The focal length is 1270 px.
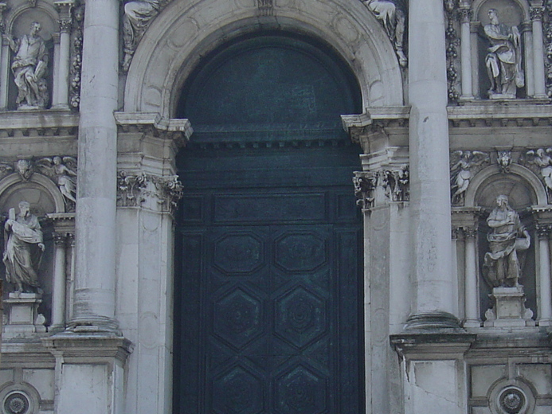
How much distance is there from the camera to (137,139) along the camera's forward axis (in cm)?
2473

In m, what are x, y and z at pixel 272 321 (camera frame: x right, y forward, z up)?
(-0.08, 24.73, -2.23)

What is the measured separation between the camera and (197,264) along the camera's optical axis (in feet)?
82.8

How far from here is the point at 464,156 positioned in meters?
24.0

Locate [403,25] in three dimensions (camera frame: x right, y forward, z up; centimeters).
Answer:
(245, 2460, 348)

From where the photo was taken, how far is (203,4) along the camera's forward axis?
83.6ft

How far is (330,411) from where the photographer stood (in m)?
24.1

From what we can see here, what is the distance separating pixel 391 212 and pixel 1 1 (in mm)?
8899

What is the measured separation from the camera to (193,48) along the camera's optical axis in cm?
2562

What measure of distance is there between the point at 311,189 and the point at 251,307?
105 inches

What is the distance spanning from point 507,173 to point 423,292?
3.06 metres

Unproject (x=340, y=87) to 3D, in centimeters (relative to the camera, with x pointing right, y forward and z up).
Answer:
(130, 2577, 239)

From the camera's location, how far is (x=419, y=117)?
77.9ft

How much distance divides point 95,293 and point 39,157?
10.7 ft

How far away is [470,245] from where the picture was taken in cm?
2369

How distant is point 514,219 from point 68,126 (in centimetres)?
872

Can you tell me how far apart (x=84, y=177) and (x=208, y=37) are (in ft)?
13.1

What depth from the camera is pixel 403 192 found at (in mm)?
23784
